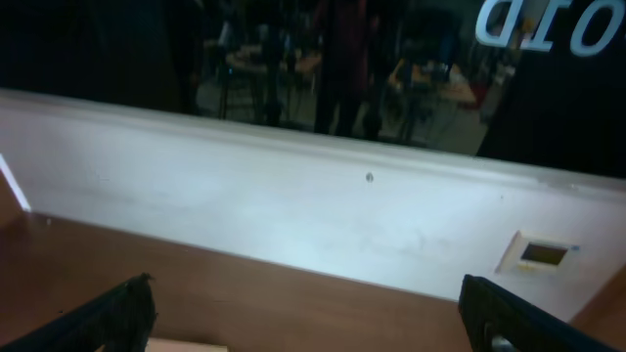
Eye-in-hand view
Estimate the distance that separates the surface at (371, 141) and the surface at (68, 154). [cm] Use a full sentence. As the crow flies, the surface at (371, 141) to the surface at (68, 154) is 81 cm.
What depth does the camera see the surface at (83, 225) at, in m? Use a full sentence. The range from the camera to the surface at (83, 225) is 0.97 m.
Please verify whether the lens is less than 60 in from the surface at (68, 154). Yes
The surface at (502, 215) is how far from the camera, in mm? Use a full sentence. The surface at (502, 215) has a depth from the camera of 686 mm.
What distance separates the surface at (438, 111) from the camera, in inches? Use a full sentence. The surface at (438, 111) sits 24 in from the camera.
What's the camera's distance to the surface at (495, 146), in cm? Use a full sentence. The distance between the lens and the surface at (495, 146) is 62 cm.
